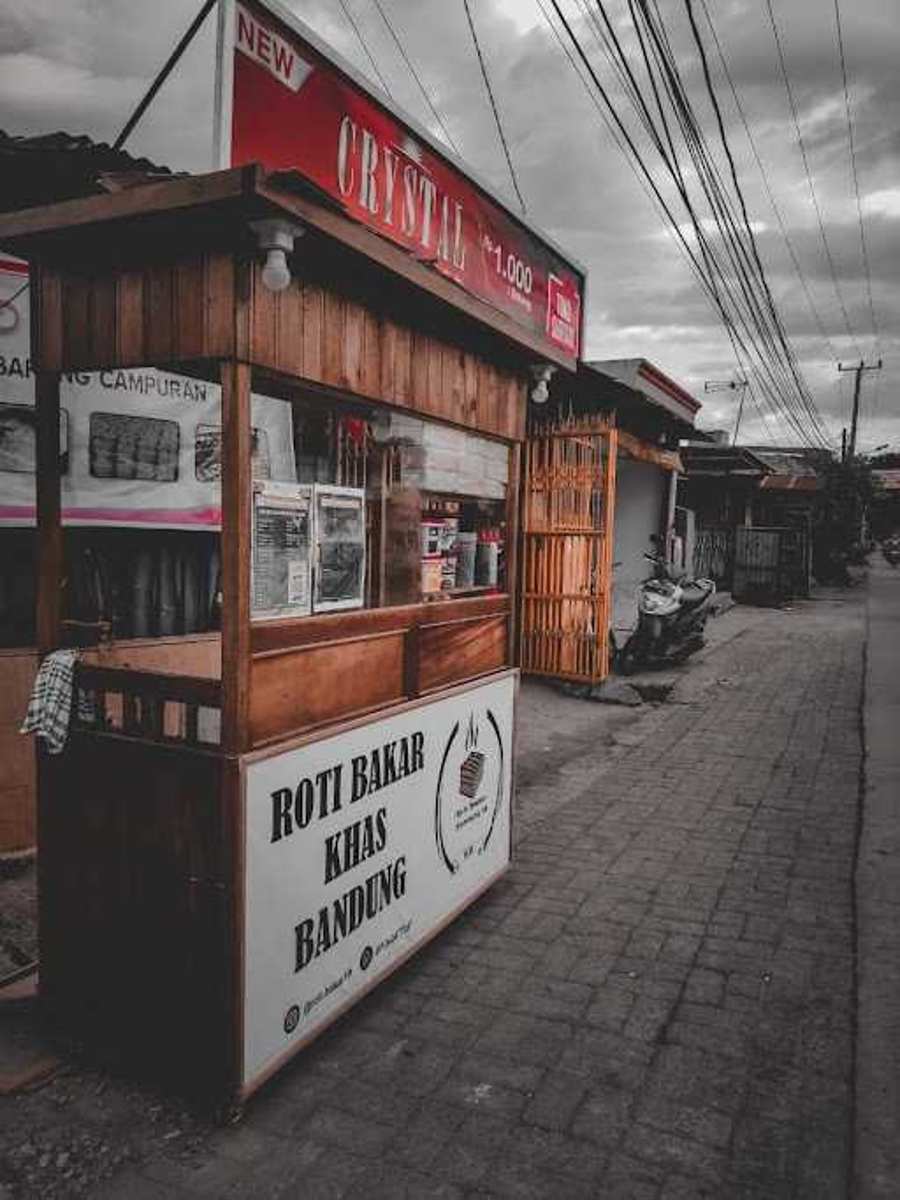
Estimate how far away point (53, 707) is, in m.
2.969
